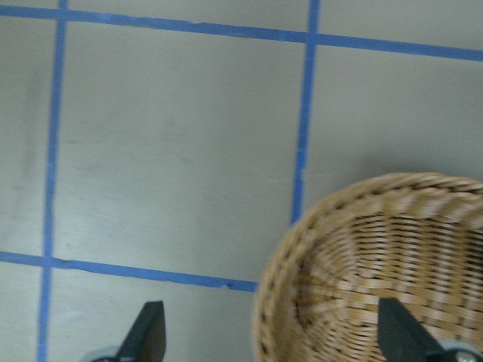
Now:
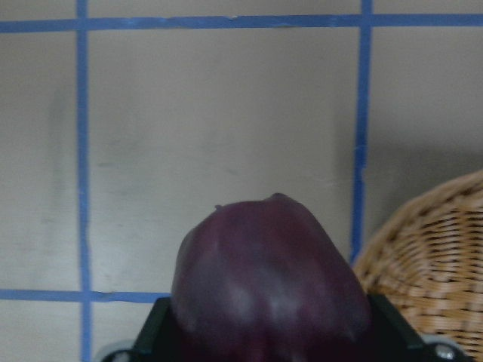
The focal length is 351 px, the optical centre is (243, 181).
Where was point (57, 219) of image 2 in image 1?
[26, 188]
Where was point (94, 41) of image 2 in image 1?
[72, 31]
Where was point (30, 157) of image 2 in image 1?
[7, 131]
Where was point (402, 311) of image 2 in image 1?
[330, 301]
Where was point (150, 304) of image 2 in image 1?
[106, 276]
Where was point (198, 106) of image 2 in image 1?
[161, 98]
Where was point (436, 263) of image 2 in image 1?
[363, 260]
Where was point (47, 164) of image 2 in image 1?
[22, 138]
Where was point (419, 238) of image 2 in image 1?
[348, 236]
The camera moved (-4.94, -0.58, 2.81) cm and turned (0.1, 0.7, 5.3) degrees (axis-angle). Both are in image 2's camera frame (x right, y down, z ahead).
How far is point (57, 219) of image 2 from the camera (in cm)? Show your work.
Match in image 1: (26, 188)
Lens distortion: small
Without the rotation = (26, 188) rotated by (-0.1, -0.7, -5.3) degrees = (22, 209)
Parallax in x = 22 - 57 = -35 px
Pixels from centre = 22 - 243 = -221 px
Depth = (focal length · move right - pixels from centre · move ahead) / parallax = (351 · (-4.94) - (-221) · 2.81) / (-35) = (-1733.94 - (-621.01)) / (-35) = -1112.93 / (-35) = 31.8 cm
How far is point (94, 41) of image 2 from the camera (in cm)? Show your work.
Match in image 1: (72, 31)
Lens distortion: small
Without the rotation = (72, 31) rotated by (-0.1, -0.7, -5.3) degrees = (54, 48)
Parallax in x = 54 - 94 = -40 px
Pixels from centre = 54 - 243 = -189 px
Depth = (focal length · move right - pixels from centre · move ahead) / parallax = (351 · (-4.94) - (-189) · 2.81) / (-40) = (-1733.94 - (-531.09)) / (-40) = -1202.85 / (-40) = 30.1 cm
